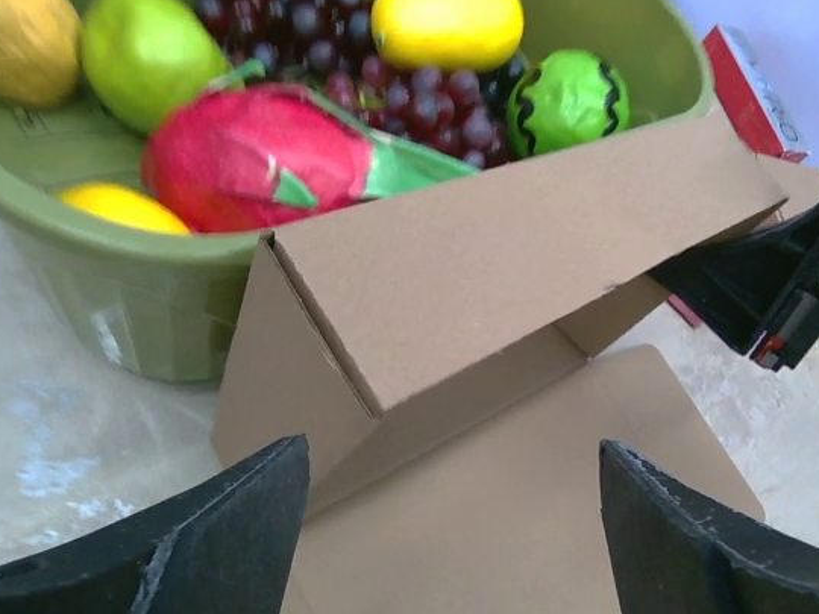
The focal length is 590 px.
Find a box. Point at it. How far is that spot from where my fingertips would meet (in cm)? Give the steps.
Where the fingertips would meet: pixel (451, 451), depth ≈ 14.8 cm
Box: pixel (402, 317), depth ≈ 17.5 cm
Ahead = object depth - fingertip depth = 17.5 - 14.8 = 2.7 cm
Right of the fingertips ≈ -1.6 cm
Down from the fingertips ≈ -3.5 cm
Total distance = √(ahead² + right² + down²) = √(2.7² + (-1.6)² + (-3.5)²) = 4.7 cm
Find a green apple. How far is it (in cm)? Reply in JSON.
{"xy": [149, 56], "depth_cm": 29.2}
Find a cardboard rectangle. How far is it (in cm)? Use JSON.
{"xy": [452, 590], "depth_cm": 33.1}
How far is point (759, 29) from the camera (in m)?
0.717
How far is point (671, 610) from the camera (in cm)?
9.3
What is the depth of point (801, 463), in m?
0.495
